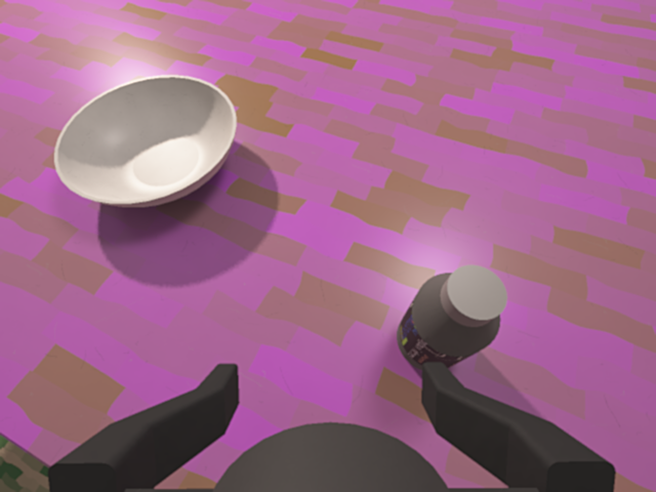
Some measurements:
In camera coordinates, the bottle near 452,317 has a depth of 18cm.
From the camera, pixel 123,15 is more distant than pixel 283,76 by 8cm.
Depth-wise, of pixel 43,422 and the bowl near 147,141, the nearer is pixel 43,422.
